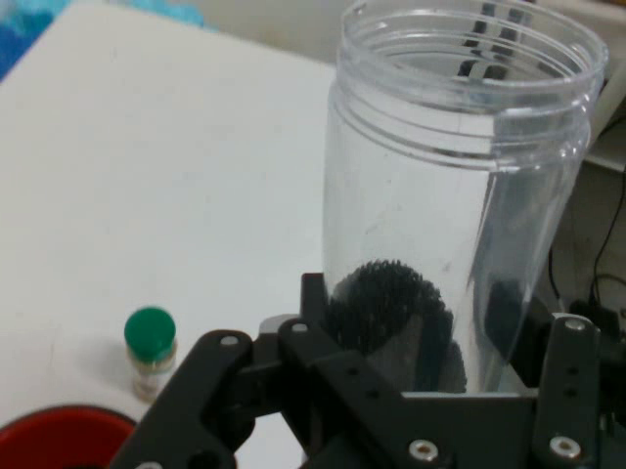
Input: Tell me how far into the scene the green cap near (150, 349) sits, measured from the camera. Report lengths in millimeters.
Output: 435 mm
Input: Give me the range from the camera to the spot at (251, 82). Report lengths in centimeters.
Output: 78.2 cm
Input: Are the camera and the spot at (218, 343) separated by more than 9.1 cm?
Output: yes
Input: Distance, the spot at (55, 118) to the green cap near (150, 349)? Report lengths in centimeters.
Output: 37.1 cm
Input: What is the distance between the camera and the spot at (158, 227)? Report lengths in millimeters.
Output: 620 mm
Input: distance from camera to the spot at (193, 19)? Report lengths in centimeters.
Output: 101.4 cm
